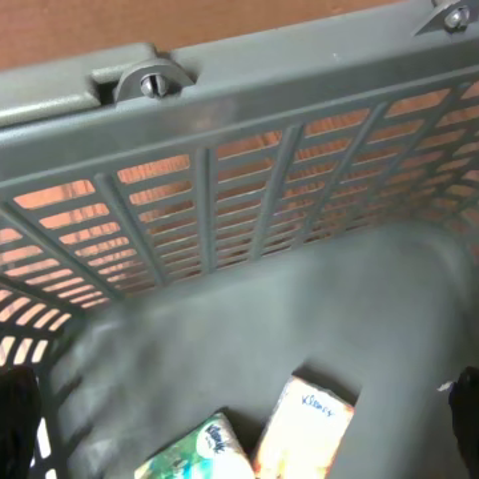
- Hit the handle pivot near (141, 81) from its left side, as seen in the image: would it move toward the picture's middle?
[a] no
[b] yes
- b
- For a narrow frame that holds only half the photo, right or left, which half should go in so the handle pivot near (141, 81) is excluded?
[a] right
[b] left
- a
